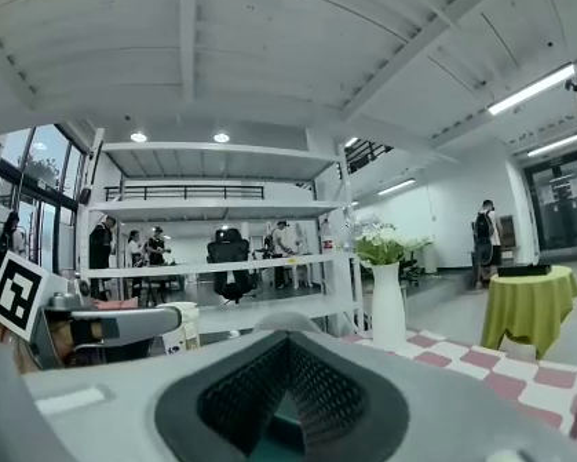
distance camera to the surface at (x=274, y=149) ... 1.6 metres
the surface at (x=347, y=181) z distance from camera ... 1.7 metres
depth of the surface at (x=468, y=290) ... 3.1 metres
